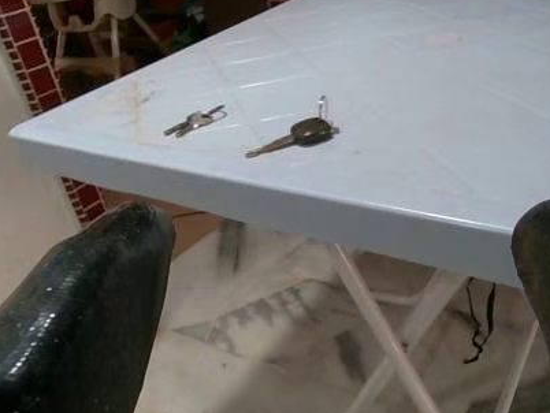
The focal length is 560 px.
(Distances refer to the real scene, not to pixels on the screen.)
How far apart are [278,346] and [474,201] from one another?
0.934 m

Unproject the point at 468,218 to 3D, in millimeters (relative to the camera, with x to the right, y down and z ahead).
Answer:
(120, 7, 335)

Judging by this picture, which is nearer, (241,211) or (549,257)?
(549,257)

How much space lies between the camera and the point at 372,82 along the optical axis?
1.857ft

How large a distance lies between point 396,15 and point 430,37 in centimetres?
15.8

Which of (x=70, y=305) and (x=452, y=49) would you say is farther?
(x=452, y=49)

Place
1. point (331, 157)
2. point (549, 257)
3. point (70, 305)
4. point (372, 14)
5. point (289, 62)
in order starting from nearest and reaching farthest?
1. point (70, 305)
2. point (549, 257)
3. point (331, 157)
4. point (289, 62)
5. point (372, 14)

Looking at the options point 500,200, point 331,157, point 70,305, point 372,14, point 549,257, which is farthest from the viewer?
point 372,14

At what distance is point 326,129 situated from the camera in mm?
467

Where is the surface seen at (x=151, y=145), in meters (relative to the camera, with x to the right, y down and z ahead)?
(-0.116, -0.058, 0.526)

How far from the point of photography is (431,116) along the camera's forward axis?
1.543 ft

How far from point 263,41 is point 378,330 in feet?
1.435

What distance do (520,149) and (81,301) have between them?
1.284ft

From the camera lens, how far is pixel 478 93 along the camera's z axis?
49.6 cm

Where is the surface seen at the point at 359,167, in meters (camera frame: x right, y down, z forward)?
(0.064, -0.030, 0.416)

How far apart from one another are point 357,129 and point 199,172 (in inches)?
5.55

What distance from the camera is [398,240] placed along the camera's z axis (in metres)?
0.362

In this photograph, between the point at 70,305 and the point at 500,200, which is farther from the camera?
the point at 500,200

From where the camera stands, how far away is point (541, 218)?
0.308 ft

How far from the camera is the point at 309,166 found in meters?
0.432

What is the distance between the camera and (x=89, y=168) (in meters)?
0.552

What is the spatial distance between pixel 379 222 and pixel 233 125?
0.711 feet

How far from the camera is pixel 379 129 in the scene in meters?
0.467
